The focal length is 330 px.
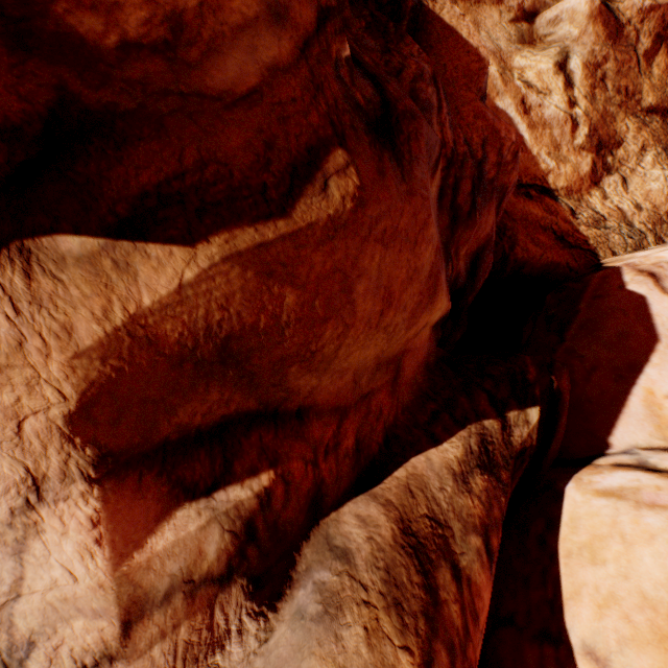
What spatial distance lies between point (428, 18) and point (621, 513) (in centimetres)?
781

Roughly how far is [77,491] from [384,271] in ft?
8.05

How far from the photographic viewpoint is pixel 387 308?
2967 millimetres

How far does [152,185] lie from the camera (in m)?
2.22

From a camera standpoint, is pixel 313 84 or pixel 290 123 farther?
pixel 313 84

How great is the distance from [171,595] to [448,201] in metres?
4.92

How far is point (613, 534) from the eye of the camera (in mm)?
3498

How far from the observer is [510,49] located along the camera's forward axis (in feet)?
30.4

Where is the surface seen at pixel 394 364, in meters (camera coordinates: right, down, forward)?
(0.65, 0.33, 3.60)

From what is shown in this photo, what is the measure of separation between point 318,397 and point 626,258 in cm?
967

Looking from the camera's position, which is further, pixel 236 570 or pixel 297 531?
pixel 297 531

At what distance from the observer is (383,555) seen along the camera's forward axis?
2.19m

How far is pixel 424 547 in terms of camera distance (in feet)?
7.70

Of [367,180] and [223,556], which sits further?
[367,180]

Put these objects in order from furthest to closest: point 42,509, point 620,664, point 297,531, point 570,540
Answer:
1. point 570,540
2. point 620,664
3. point 297,531
4. point 42,509

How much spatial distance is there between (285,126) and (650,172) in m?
12.7

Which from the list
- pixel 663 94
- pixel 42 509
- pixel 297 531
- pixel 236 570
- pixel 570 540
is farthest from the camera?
pixel 663 94

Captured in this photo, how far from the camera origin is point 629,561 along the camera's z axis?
127 inches

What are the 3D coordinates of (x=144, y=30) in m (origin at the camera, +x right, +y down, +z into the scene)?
(-1.20, -1.91, 2.11)

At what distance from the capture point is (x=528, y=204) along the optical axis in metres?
9.09

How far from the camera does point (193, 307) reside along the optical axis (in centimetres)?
214

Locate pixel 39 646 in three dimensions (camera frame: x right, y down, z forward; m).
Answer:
(-1.41, 1.49, 1.60)

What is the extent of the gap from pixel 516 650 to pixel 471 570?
1.85 meters
